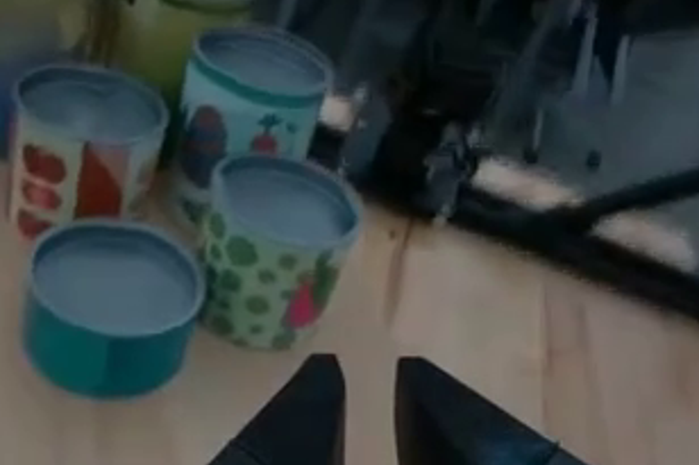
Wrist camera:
How much is the width of the low teal tuna can located at (114, 289)?
A. 0.015 meters
B. 0.029 meters
C. 0.008 meters
D. 0.056 meters
=> D. 0.056 meters
Give me the range from the camera to the blue-grey-topped can located at (259, 73).
A. 0.129 meters
B. 0.082 meters
C. 0.319 meters
D. 0.203 meters
=> C. 0.319 meters
Say the depth of the low teal tuna can located at (114, 289).
A. 0.264 meters
B. 0.072 meters
C. 0.138 meters
=> A. 0.264 meters
